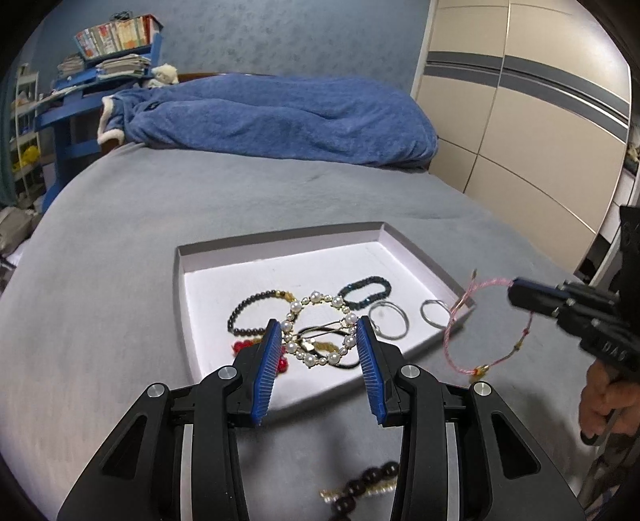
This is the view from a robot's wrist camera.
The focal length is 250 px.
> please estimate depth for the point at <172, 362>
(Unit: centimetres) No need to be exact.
The point at <172, 362> sits about 17cm away.
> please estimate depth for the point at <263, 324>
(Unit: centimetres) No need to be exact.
The point at <263, 324> sits about 22cm away.
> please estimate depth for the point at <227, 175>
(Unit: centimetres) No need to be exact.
The point at <227, 175> sits about 53cm away.
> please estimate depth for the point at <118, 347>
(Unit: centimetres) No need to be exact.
The point at <118, 347> sits about 16cm away.
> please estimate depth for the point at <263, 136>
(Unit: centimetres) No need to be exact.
The point at <263, 136> sits about 79cm away.
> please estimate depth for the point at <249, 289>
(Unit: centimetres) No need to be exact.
The point at <249, 289> sits about 25cm away.
